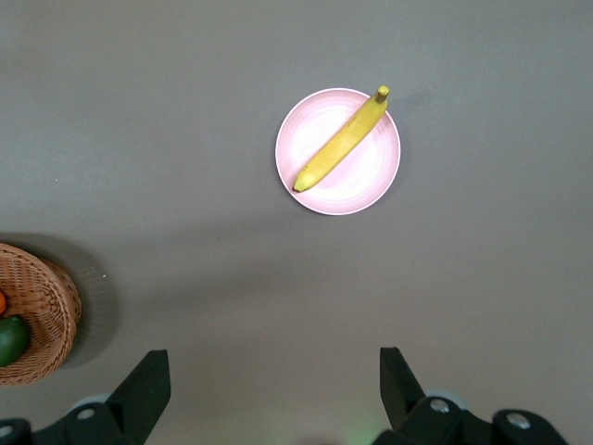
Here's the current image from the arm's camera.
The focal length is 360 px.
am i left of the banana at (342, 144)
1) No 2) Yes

2) Yes

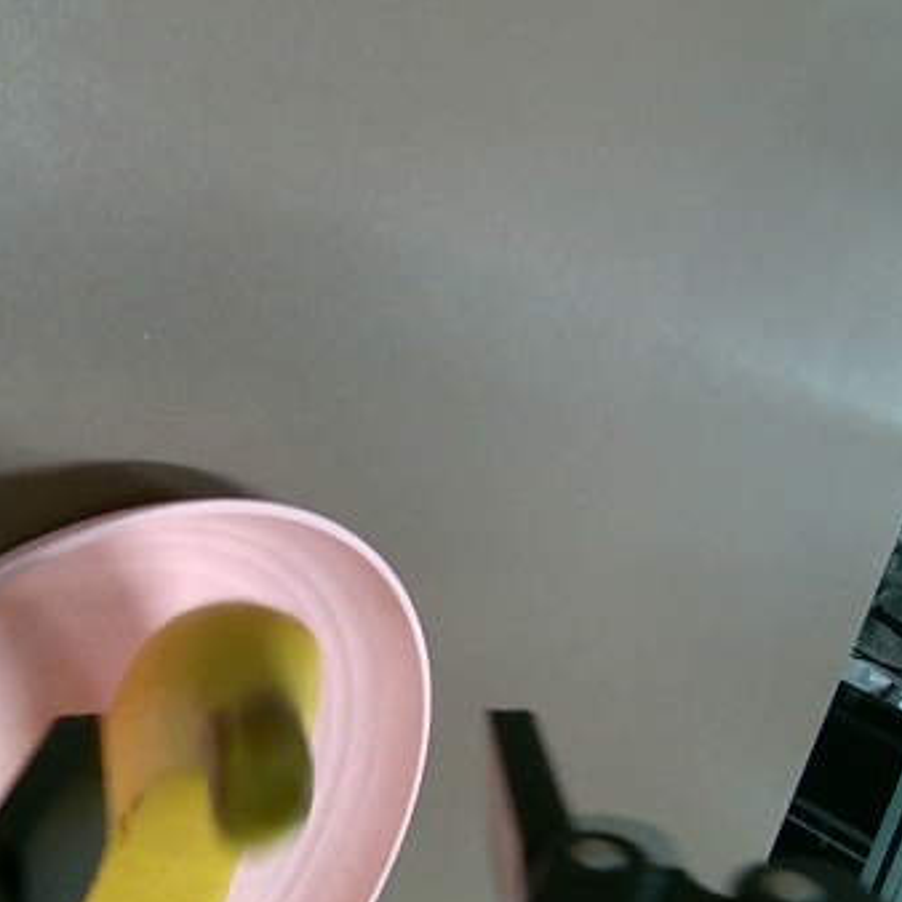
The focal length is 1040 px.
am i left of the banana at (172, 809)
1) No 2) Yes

1) No

